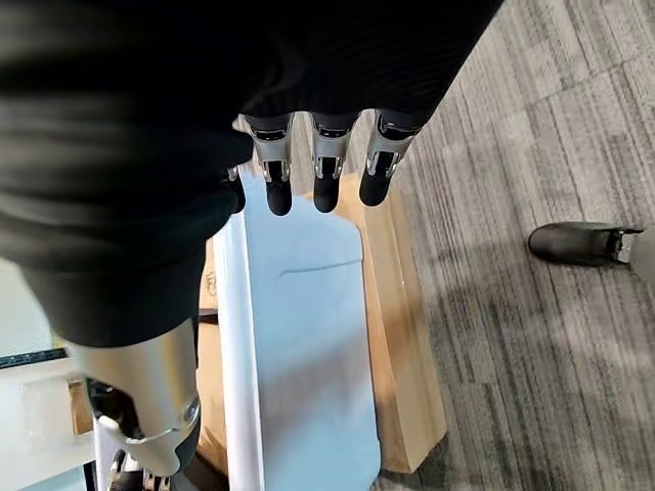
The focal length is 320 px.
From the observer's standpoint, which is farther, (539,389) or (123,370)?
(539,389)

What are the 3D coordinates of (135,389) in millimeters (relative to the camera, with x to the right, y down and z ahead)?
(-38, 28, 70)

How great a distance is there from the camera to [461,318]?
58.8 cm

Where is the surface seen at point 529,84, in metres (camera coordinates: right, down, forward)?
(0.371, -0.301, 0.546)

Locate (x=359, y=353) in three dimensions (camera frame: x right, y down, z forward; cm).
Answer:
(7.0, 13.5, 46.7)

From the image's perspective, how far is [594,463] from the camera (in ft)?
1.589

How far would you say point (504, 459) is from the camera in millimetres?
550

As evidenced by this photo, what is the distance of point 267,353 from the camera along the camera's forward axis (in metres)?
0.314

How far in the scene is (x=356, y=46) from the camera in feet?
0.207

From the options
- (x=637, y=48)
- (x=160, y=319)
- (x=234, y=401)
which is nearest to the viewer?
(x=160, y=319)

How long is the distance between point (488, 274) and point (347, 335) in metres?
0.300

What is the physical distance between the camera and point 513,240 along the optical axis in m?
0.547

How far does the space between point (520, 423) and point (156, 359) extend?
0.656 m

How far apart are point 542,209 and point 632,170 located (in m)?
0.123

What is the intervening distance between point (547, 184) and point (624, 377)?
31.2 cm

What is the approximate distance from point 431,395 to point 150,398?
59.0cm

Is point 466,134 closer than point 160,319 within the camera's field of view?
No

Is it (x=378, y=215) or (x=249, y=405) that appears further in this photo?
(x=378, y=215)

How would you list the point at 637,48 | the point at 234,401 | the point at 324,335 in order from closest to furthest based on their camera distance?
1. the point at 234,401
2. the point at 324,335
3. the point at 637,48

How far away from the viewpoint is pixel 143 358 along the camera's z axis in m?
0.066

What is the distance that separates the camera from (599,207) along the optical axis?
19.31 inches

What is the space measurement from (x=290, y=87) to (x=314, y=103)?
0.012m

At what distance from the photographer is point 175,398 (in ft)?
0.254
